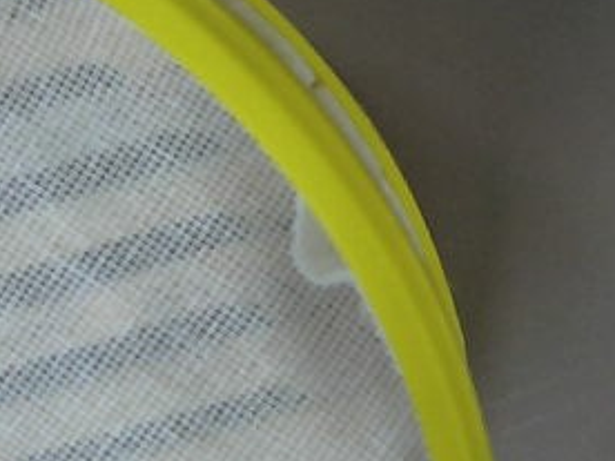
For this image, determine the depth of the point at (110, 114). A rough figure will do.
The camera is 15cm from the point at (110, 114).
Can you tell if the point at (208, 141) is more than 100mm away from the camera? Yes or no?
Yes.
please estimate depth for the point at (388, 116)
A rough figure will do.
Depth: 25cm.
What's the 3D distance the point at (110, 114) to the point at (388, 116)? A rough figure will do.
Looks like 11cm.
